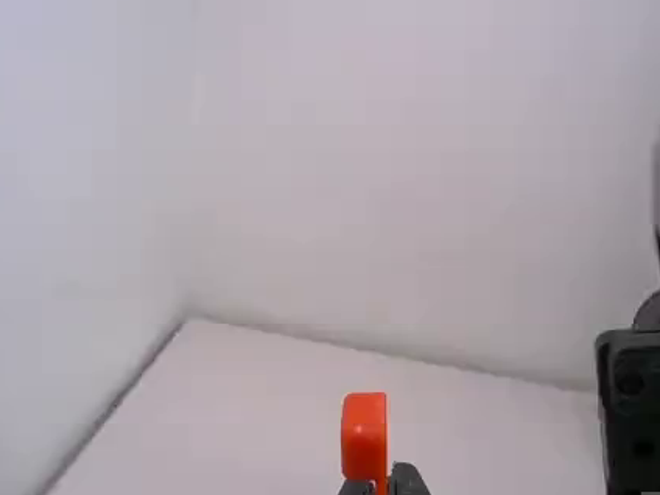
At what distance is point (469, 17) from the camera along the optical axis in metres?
0.794

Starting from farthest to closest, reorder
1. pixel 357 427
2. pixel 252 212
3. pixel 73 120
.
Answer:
pixel 252 212, pixel 73 120, pixel 357 427

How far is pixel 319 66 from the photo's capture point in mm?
844

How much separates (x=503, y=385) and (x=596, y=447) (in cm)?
17.3

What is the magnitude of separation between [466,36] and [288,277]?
44.1 centimetres

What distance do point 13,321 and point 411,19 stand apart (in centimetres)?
58.8

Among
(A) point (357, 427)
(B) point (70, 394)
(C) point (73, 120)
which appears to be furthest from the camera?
(B) point (70, 394)

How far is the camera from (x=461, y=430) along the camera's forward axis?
81.9 centimetres

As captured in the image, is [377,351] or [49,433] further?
[377,351]

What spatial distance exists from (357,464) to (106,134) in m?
0.660

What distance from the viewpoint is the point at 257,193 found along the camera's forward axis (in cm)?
92.6

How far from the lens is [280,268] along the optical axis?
3.173 ft

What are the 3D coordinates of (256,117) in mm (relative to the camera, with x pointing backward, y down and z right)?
(-882, -183, -103)

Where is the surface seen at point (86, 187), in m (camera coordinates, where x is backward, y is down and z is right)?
(-0.644, -0.060, -0.248)

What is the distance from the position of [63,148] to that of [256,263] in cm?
42.0

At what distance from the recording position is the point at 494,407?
2.905ft

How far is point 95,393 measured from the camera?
2.432 ft

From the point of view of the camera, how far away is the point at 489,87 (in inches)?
32.30

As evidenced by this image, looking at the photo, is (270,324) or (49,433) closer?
(49,433)

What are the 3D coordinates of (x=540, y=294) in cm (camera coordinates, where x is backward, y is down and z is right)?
(-91.4, 7.3, 32.6)

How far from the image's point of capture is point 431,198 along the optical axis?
2.911 ft

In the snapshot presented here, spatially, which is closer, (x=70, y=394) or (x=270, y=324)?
(x=70, y=394)

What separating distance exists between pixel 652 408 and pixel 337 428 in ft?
2.172
